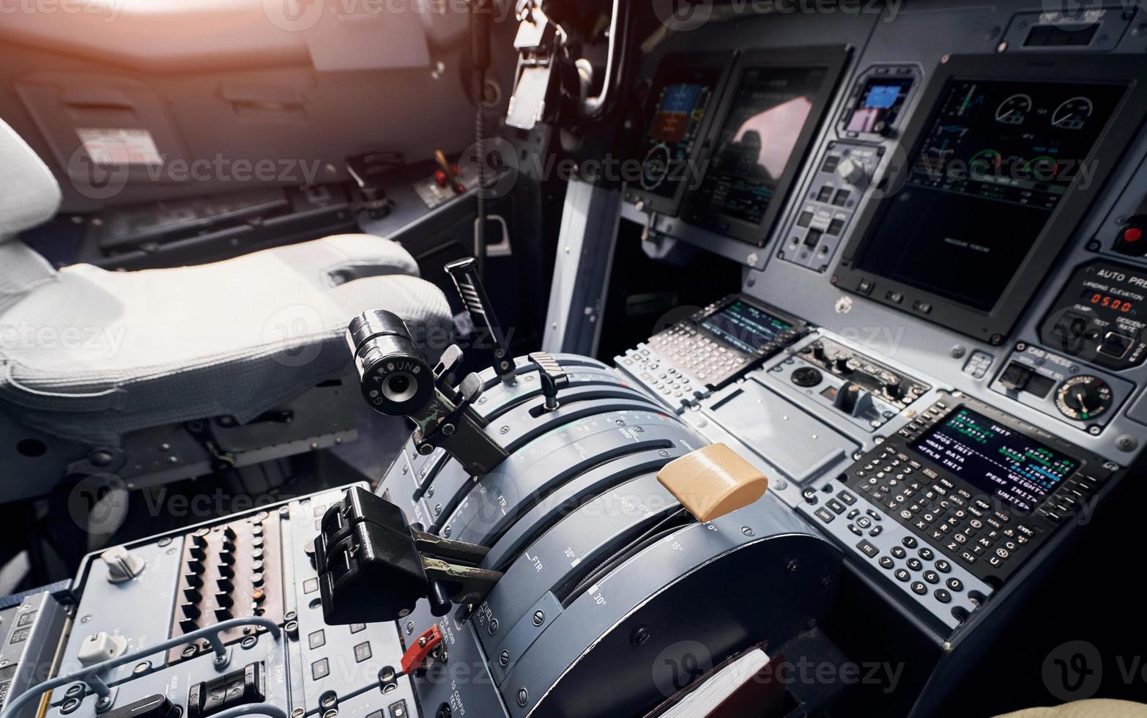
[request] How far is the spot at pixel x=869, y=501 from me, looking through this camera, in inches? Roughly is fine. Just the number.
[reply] 18
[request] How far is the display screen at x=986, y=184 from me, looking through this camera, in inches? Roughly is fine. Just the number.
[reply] 21
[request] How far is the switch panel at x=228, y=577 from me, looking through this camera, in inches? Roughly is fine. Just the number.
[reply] 17
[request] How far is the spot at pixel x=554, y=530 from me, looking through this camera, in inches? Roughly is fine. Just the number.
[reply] 14
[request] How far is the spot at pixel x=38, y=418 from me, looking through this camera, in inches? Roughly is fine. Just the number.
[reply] 23
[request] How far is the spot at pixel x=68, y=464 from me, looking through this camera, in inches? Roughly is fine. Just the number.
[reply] 25
